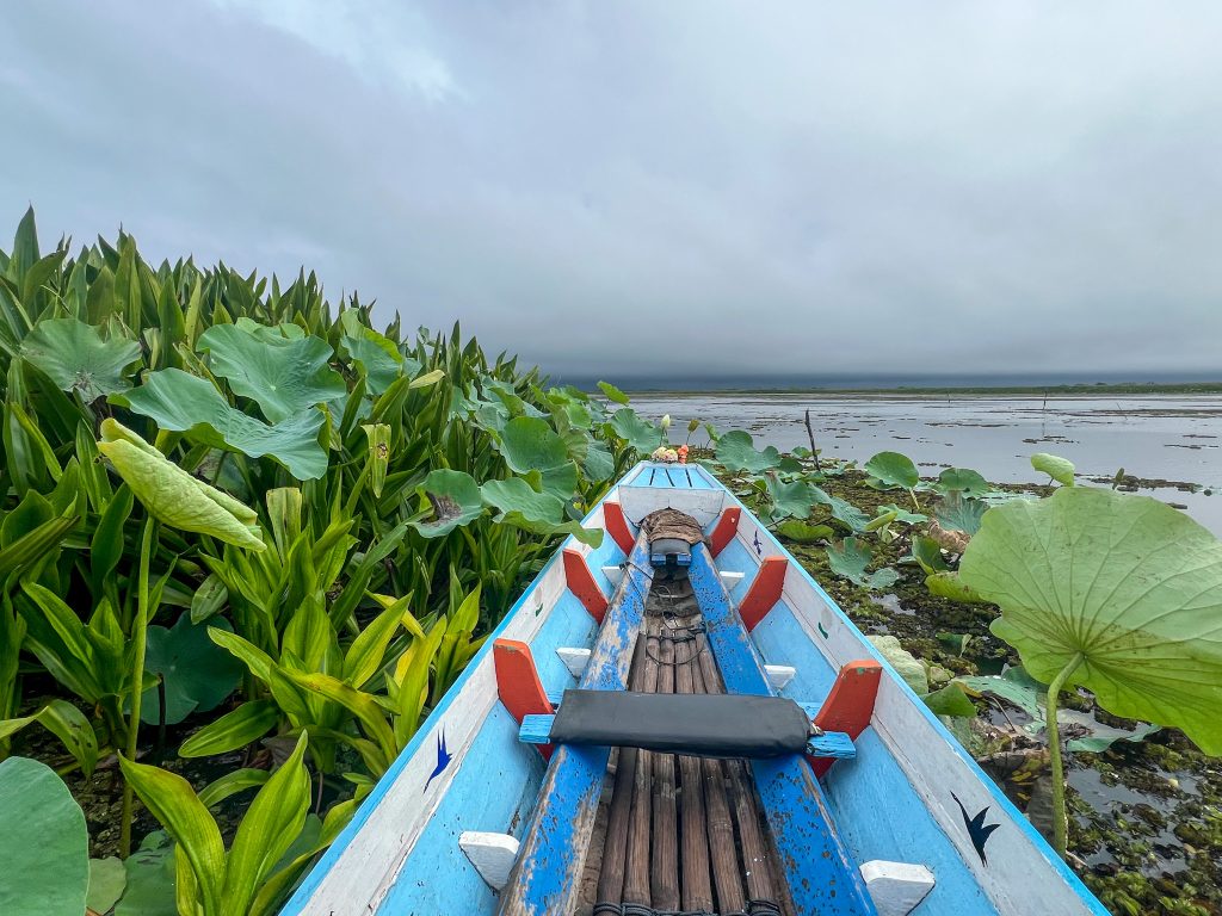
To grasp the red painted rib at (849,705), the gripper must open about 9.6 cm.
From the look of it, the black vinyl cushion at (683,722) is 108.9 cm from the camera.
End to end, the black vinyl cushion at (683,722) spans about 46.3 cm.
